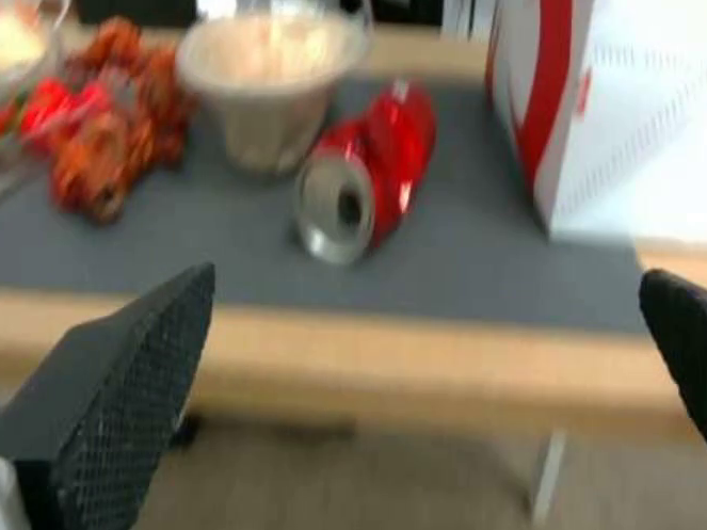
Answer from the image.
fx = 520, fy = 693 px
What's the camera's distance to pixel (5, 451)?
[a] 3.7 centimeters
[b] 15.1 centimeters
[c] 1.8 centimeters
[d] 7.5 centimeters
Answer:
[d] 7.5 centimeters
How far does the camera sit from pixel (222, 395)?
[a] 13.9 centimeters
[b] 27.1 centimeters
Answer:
[b] 27.1 centimeters
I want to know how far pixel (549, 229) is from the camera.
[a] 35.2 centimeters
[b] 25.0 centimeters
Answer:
[a] 35.2 centimeters
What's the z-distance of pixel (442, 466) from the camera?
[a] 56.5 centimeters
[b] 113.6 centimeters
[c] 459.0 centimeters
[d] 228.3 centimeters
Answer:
[b] 113.6 centimeters
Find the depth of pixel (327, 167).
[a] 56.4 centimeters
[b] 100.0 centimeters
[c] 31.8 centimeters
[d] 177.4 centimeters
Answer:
[c] 31.8 centimeters
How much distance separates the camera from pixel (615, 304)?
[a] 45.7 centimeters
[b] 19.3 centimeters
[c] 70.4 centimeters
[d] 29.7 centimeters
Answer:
[d] 29.7 centimeters
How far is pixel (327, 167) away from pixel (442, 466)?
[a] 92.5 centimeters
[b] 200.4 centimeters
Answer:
[a] 92.5 centimeters
